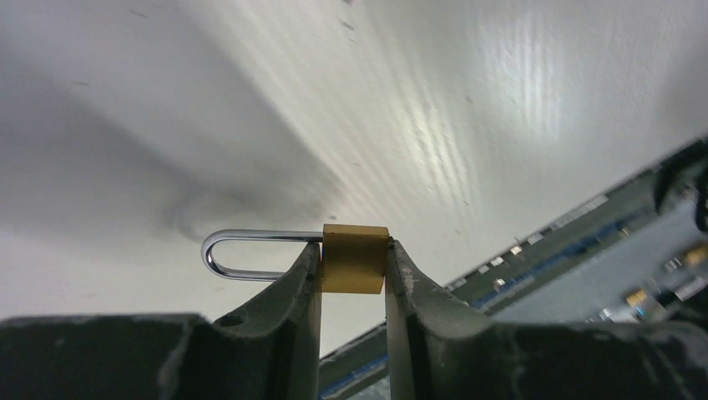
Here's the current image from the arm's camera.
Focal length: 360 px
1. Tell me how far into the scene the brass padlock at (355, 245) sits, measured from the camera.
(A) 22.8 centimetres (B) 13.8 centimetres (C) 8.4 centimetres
B
